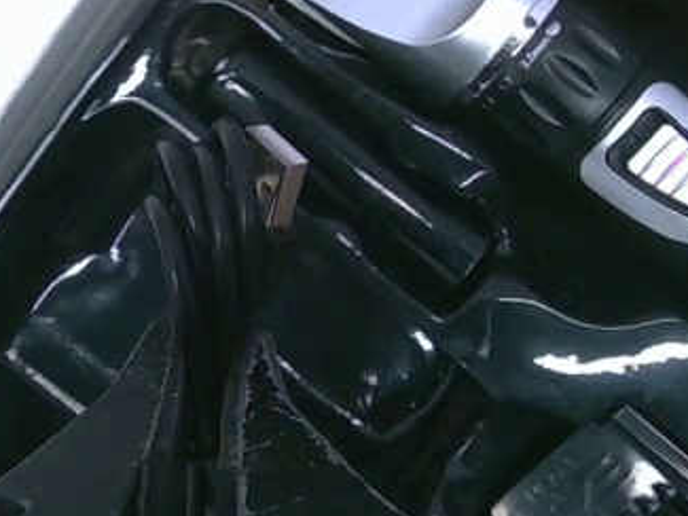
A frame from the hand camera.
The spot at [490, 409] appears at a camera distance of 18.6 cm.
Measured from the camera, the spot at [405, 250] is 17.1 cm away.
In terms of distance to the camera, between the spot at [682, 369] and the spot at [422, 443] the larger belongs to the spot at [422, 443].
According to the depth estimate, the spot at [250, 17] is 16.1 cm from the camera.
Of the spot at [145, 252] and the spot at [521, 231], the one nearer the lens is the spot at [521, 231].
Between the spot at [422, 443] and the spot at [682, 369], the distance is 6.0 cm.
